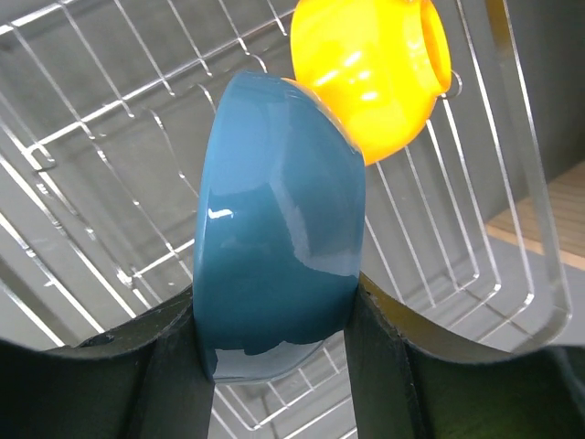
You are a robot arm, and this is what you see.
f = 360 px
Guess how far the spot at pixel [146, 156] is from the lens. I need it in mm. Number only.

273

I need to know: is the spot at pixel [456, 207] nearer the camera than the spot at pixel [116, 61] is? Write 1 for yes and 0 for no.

0

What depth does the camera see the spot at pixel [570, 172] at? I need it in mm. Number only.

405

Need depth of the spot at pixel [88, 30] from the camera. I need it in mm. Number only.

241

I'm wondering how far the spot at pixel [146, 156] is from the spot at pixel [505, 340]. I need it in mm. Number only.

471

